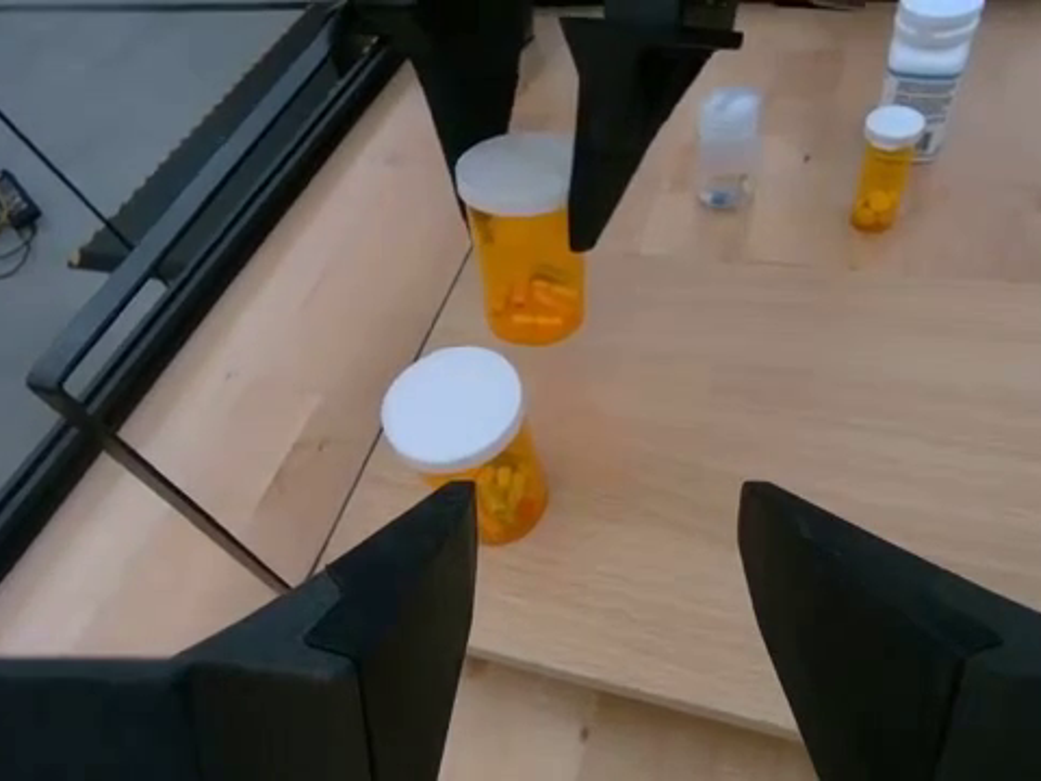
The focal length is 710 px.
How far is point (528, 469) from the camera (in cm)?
24.8
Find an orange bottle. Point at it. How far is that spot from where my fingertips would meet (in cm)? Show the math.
Where the fingertips would meet: at (606, 519), depth ≈ 11.0 cm
Orange bottle: at (525, 244), depth ≈ 23.9 cm
Forward = object depth - fingertip depth = 23.9 - 11.0 = 12.9 cm
Right of the fingertips ≈ -1.5 cm
Down from the fingertips ≈ -7.1 cm
Total distance = sqrt(forward^2 + right^2 + down^2) = sqrt(12.9^2 + (-1.5)^2 + (-7.1)^2) = 14.8 cm
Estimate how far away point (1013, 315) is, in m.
0.28
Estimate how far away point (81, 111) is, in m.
2.61
